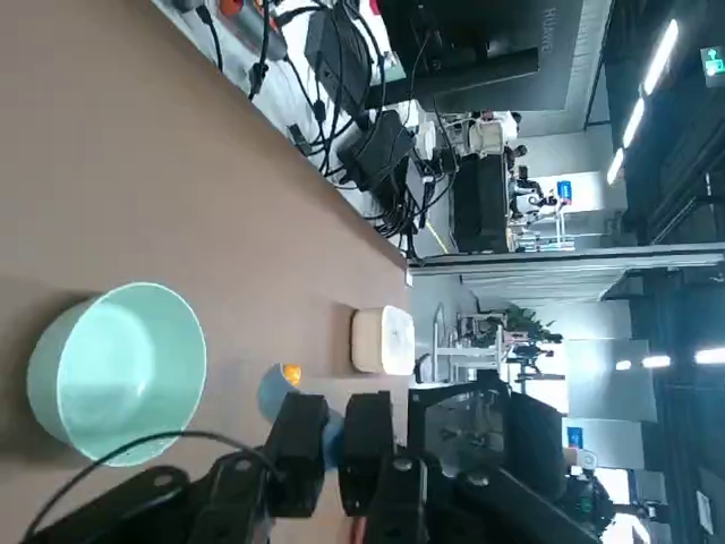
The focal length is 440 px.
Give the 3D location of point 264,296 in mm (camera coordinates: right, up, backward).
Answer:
(-120, -23, -519)

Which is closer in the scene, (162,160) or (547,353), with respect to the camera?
(162,160)

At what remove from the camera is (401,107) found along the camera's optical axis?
1056 mm

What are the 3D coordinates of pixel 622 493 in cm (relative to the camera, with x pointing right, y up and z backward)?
(358.9, -303.7, -607.5)

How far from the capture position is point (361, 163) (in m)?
0.778

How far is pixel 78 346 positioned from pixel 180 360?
7.4 cm

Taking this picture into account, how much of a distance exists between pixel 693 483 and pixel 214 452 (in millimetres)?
7585

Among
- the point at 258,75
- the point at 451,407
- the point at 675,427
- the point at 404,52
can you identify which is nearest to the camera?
the point at 258,75

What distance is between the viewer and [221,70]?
0.474 meters

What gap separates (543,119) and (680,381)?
4.047 m

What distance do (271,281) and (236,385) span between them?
0.438 ft

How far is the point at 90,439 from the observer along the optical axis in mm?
292

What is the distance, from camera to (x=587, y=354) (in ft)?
20.384

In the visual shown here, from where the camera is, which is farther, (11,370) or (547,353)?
(547,353)

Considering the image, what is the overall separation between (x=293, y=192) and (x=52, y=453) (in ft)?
1.330

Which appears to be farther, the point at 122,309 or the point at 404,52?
the point at 404,52

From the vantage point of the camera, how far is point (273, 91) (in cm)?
57.9

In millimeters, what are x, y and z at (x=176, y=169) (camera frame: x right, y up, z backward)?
(-172, 97, -394)

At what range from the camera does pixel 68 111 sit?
0.985 ft

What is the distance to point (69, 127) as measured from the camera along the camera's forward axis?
30.1 centimetres

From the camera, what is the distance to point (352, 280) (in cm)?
78.4

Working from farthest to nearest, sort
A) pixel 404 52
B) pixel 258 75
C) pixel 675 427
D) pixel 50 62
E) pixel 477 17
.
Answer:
pixel 675 427 → pixel 404 52 → pixel 477 17 → pixel 258 75 → pixel 50 62

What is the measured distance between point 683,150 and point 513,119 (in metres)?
2.399
